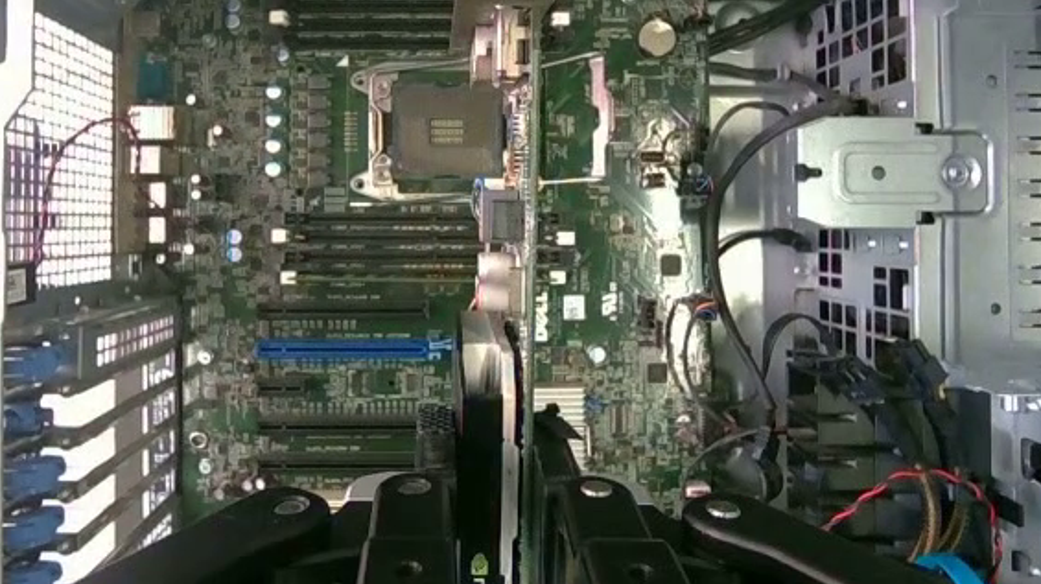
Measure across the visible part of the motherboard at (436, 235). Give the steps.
Physical span ≈ 28.4 cm
Edges: (165, 244), (695, 228)
Span in pixels = sqrt((695 - 165)^2 + (244 - 228)^2) = 530 px
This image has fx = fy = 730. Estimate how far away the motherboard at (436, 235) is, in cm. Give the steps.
Depth = focal length * physical span / span in pixels = 730 * 28.4 / 530 = 39.1 cm
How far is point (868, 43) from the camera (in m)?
0.351
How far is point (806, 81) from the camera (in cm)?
39.8
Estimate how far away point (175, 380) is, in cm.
38.1
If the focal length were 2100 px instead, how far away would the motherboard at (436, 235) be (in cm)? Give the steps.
Depth = focal length * physical span / span in pixels = 2100 * 28.4 / 530 = 112.5 cm
